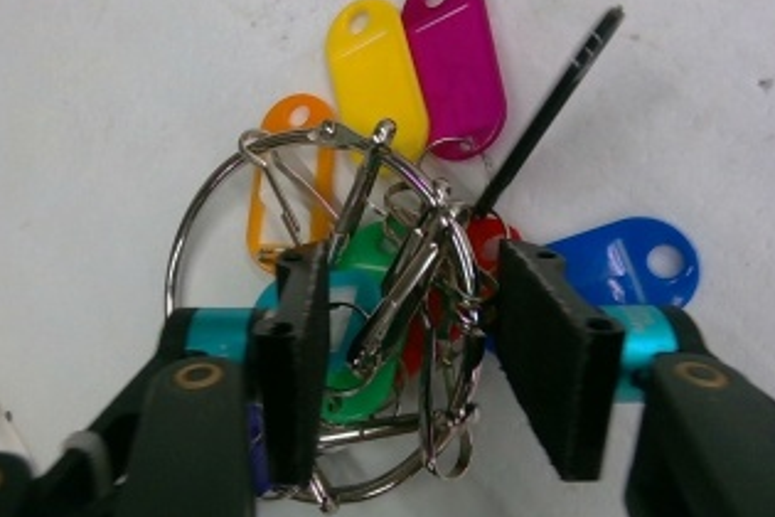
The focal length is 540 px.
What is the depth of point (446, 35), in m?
0.126
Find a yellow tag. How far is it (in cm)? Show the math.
Location: (367, 50)
Endpoints: (335, 93), (413, 72)
Apparent size = √((413 − 335)² + (93 − 72)²) = 81 px
True size ≈ 2.1 cm
Depth = focal length × true size / apparent size = 540 × 2.1 / 81 = 14.0 cm
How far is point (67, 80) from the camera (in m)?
0.174
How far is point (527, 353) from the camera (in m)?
0.086
